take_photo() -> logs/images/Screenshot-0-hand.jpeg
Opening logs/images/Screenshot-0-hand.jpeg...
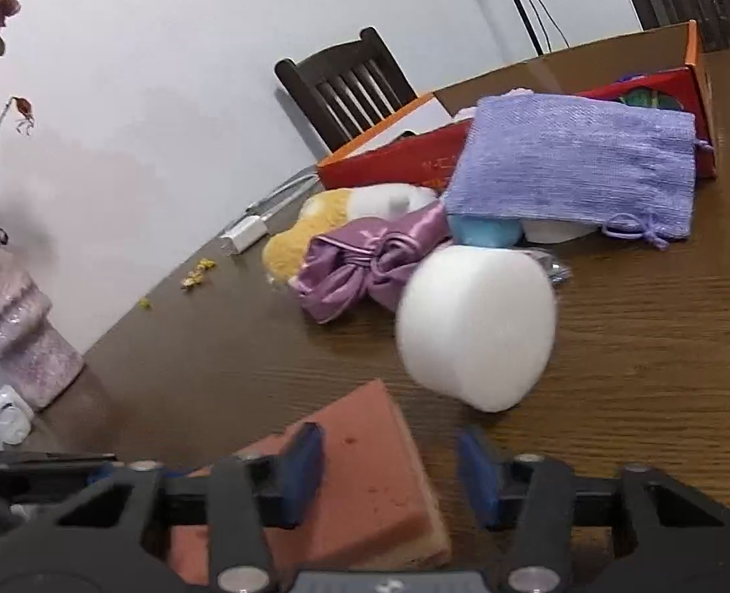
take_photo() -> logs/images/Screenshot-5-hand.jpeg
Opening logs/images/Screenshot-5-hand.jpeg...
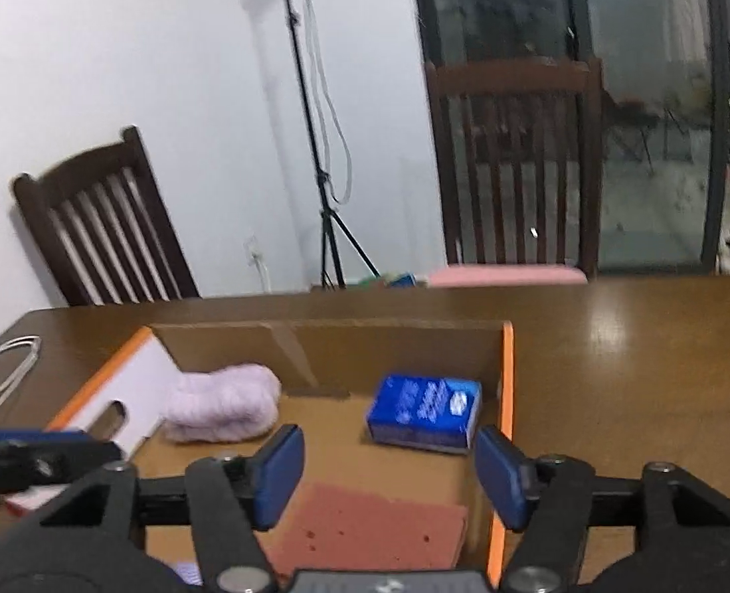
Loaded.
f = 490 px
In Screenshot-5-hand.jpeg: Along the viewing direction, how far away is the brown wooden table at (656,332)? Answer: roughly 39.7 cm
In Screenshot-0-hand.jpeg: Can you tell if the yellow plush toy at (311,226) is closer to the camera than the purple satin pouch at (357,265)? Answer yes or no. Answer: no
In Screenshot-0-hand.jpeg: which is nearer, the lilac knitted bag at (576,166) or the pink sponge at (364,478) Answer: the pink sponge
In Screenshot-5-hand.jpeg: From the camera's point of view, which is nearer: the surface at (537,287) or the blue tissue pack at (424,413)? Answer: the blue tissue pack at (424,413)
